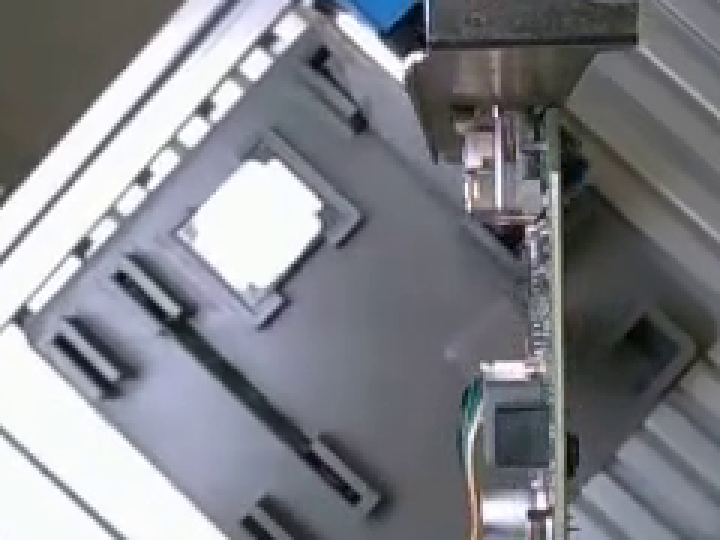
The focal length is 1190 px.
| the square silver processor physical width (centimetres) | 5.2 |
